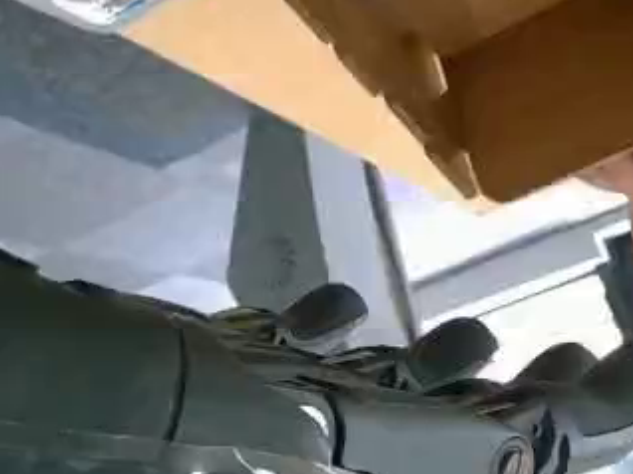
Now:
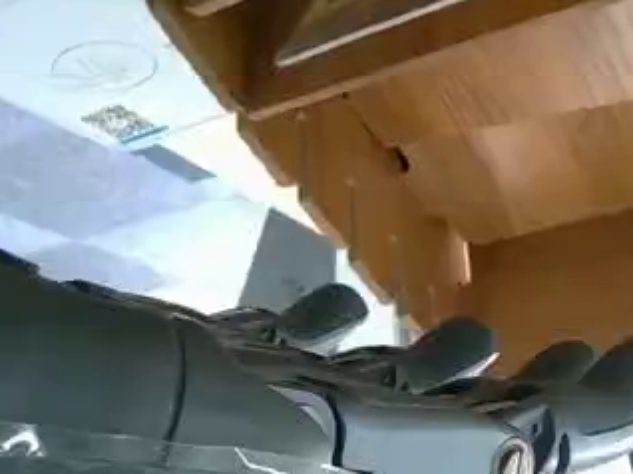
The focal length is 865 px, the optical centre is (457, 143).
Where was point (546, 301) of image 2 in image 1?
[518, 88]
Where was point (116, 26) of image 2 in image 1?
out of view
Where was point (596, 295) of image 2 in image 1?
[561, 72]
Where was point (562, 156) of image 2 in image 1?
out of view
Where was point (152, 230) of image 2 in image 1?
[125, 223]
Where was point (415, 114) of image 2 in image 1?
out of view
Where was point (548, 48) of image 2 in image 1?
out of view
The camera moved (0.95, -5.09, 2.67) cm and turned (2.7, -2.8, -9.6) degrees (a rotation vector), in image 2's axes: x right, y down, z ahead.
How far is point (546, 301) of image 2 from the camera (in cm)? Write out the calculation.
In image 1: (518, 88)
Lens distortion: small
With the camera's turn undone = (518, 88) rotated by (-2.7, 2.8, 9.6) degrees = (565, 143)
Parallax in y = 143 - 301 = -158 px
Pixels from centre = 143 - 143 = 0 px
Depth = (focal length * move down - pixels from centre * move ahead) / parallax = (865 * (-5.09) - 0 * 2.67) / (-158) = (-4402.85 - 0) / (-158) = -4402.85 / (-158) = 27.9 cm
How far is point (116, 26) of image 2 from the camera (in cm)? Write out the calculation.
In image 1: out of view, so can't triangulate
Estimated depth ~ 24.8 cm
